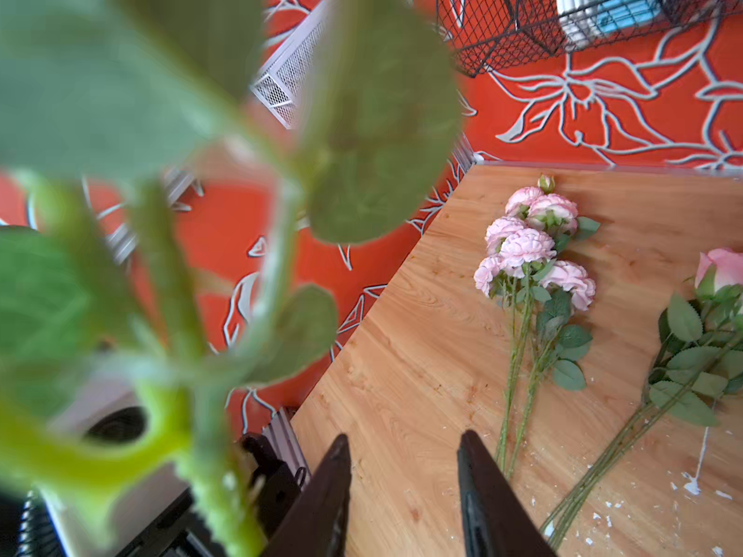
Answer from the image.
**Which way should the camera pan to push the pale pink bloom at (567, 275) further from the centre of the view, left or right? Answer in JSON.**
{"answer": "left"}

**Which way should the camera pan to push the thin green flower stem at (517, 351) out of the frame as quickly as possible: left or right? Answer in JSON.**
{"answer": "left"}

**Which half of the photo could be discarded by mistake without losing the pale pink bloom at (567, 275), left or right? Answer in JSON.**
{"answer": "left"}

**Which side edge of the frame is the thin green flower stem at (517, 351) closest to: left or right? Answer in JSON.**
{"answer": "right"}

